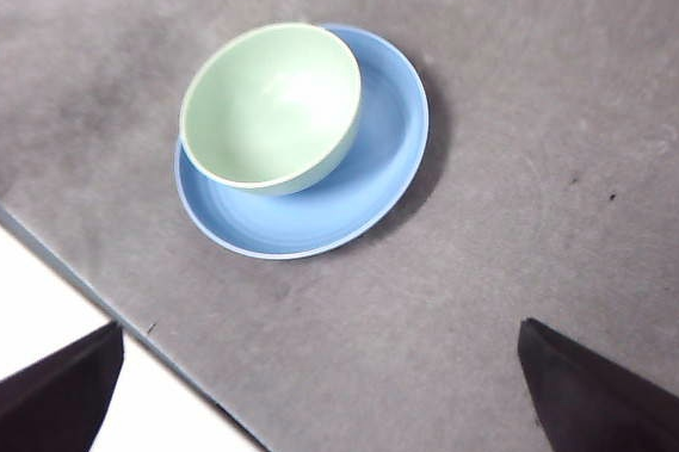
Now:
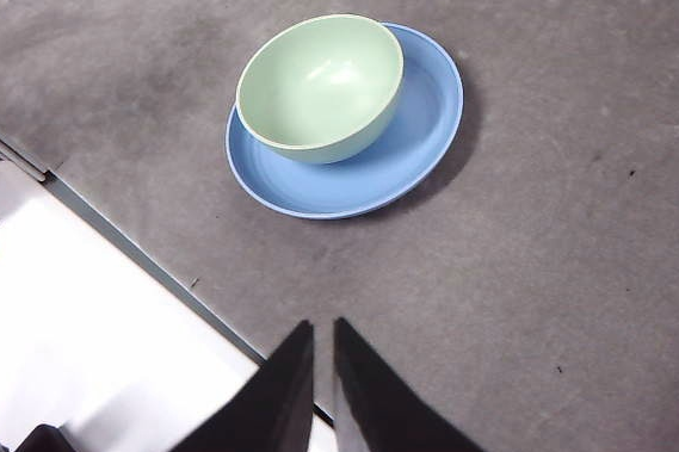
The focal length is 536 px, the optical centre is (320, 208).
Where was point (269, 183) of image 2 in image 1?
[225, 213]
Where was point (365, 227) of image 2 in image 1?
[330, 262]
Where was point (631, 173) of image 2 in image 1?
[612, 197]
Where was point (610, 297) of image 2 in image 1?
[589, 340]
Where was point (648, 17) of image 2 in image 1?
[630, 10]
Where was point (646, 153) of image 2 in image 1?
[627, 173]
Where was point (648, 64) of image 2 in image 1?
[630, 68]
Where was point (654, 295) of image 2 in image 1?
[636, 337]
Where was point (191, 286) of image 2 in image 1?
[148, 332]
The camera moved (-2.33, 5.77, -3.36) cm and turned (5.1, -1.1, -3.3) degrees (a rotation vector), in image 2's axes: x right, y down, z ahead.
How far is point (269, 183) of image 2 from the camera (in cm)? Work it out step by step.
Match in image 1: (225, 213)
Lens distortion: small
Corrected for the turn = (225, 213) rotated by (-5.1, 1.1, 3.3) degrees = (234, 256)
Parallax in y = 256 - 183 = 73 px
Pixels from centre = 256 - 208 = 48 px
Depth = (focal length * move down - pixels from centre * move ahead) / parallax = (536 * 5.77 - 48 * (-3.36)) / 73 = (3092.72 - (-161.28)) / 73 = 3254 / 73 = 44.6 cm
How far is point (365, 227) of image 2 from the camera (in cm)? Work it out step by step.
Match in image 1: (330, 262)
Lens distortion: small
Corrected for the turn = (330, 262) rotated by (-5.1, 1.1, 3.3) degrees = (336, 312)
Parallax in y = 312 - 227 = 85 px
Pixels from centre = 312 - 208 = 104 px
Depth = (focal length * move down - pixels from centre * move ahead) / parallax = (536 * 5.77 - 104 * (-3.36)) / 85 = (3092.72 - (-349.44)) / 85 = 3442.16 / 85 = 40.5 cm
